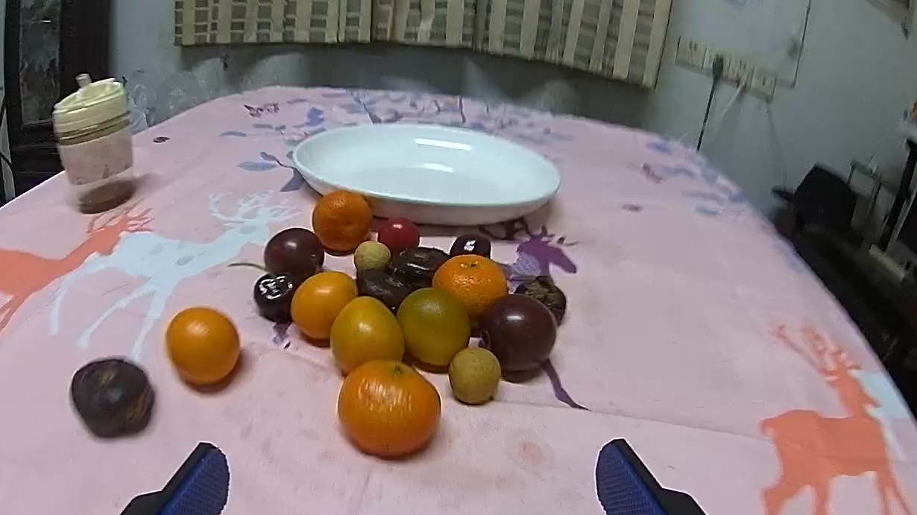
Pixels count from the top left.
If the camera fired its flash, would the dark wrinkled fruit seen at x=111, y=389 catch less of that light than the tangerine seen at x=343, y=214?
Options: no | yes
no
In a camera frame with z pointing forward, is the z-offset from the orange seen at x=388, y=409 to the tangerine seen at x=343, y=214 negative or positive?
Options: positive | negative
positive
Would the dark wrinkled fruit seen at x=111, y=389 have a smaller row number than the tangerine seen at x=343, y=214 in an image array where row 0 is the top?
Options: yes | no
no
Turning the picture a quarter turn counterclockwise, is the orange seen at x=388, y=409 then above or below the dark wrinkled fruit seen at x=111, y=389?
Options: below | above
above
Were the photo reflected across its horizontal midline, where would the dark wrinkled fruit seen at x=111, y=389 end up, left or right?
Options: right | left
left
